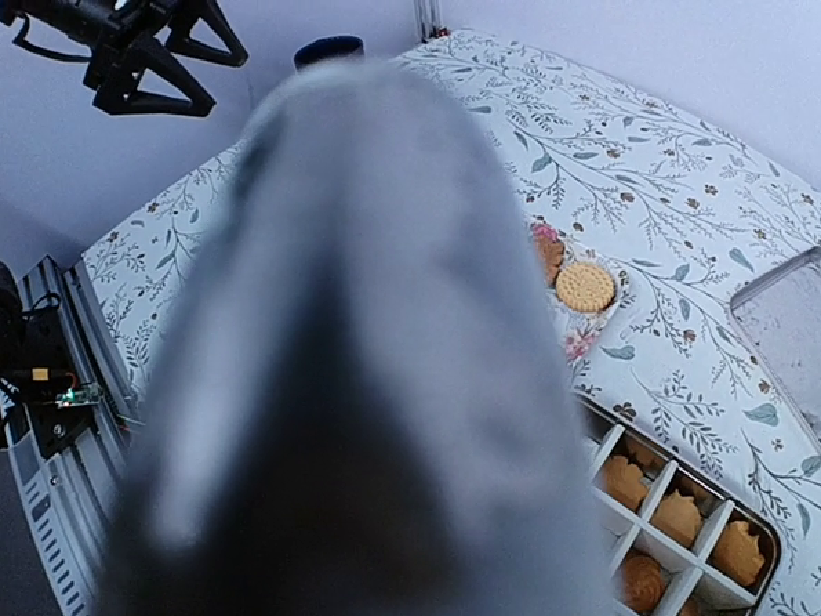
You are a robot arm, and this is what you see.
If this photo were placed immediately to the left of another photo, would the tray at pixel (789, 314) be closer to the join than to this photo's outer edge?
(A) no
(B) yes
(B) yes
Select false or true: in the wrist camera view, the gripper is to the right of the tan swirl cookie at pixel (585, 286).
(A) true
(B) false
(B) false
